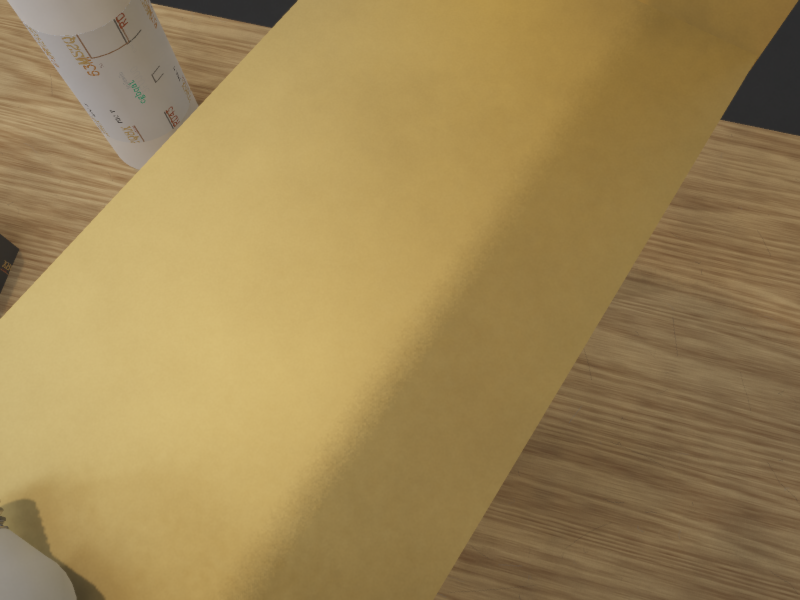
Which object lies further away from the lens, the spot at (57, 79) or the spot at (573, 216)? Tell me briefly.
Looks like the spot at (57, 79).
What's the camera's distance to the spot at (144, 92) (metres)? Tell me briefly.
0.462 m or so.
Distance from camera to the spot at (41, 141) minus distance to the spot at (152, 38): what is it (metres)? Tell me briefly.
Roughly 0.109 m farther from the camera.
Let me know whether the spot at (312, 142) is farther from the camera than 0.17 m. (Y/N)
Y.
From where this photo was taken, how far away is the spot at (18, 307) (metres)? Tell me briefly.
That's 0.219 m.
Please determine how far apart the spot at (18, 307) and the spot at (152, 38) are. Measure in metres. Tell me briefly.
Just about 0.287 m.
